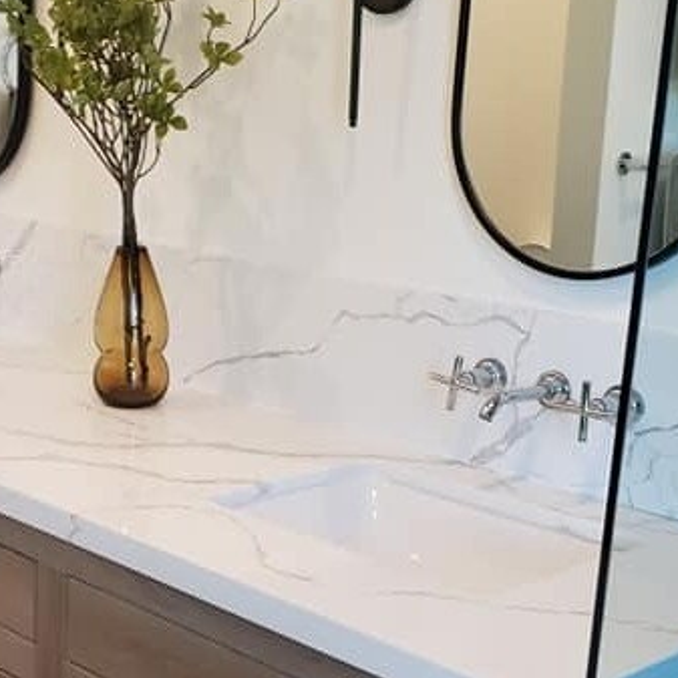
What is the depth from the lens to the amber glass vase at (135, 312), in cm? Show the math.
Opposite edges: (131, 186), (130, 410)
Physical span across the view ≈ 34.2 cm
Span in pixels = √((131 − 130)² + (410 − 186)²) = 224 px
Focal length ≈ 1480 px
Distance = focal length × physical span / span in pixels = 1480 × 34.2 / 224 = 226.0 cm
